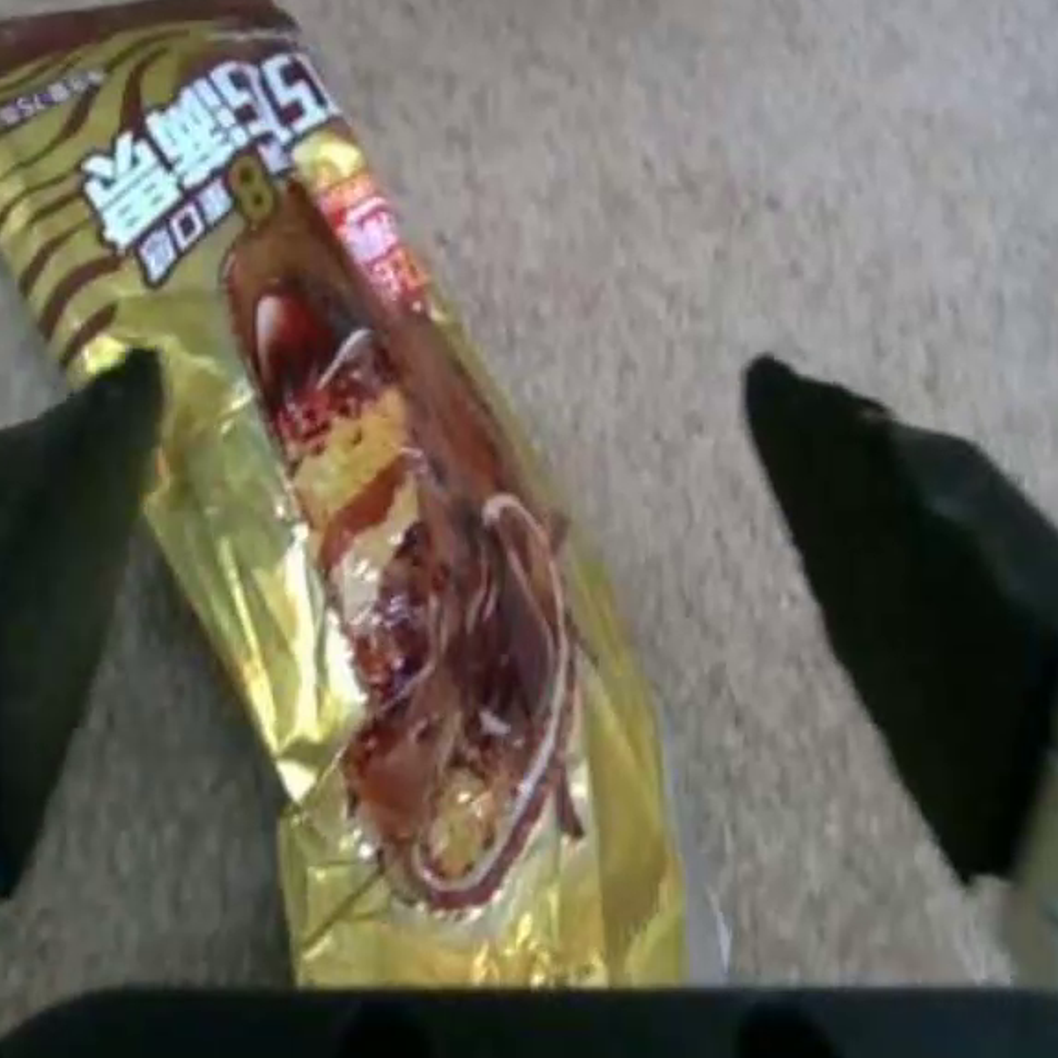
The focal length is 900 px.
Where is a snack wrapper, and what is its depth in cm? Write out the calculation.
Location: (382, 566)
Endpoints: (170, 564), (507, 420)
Size in the image = sqrt((507 - 170)^2 + (564 - 420)^2) = 366 px
Actual size ≈ 5.8 cm
Depth = focal length * actual size / size in the image = 900 * 5.8 / 366 = 14.3 cm
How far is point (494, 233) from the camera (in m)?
0.192
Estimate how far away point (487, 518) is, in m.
0.141
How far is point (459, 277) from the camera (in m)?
0.184
